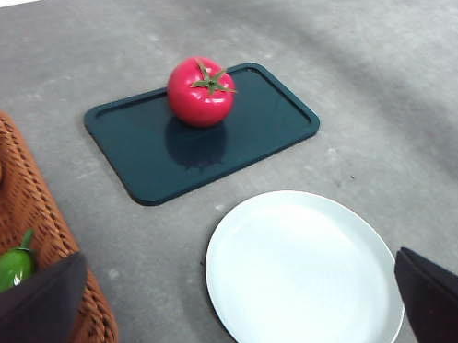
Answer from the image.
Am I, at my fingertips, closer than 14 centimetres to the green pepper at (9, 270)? No
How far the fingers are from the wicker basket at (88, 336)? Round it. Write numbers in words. Twenty-two centimetres
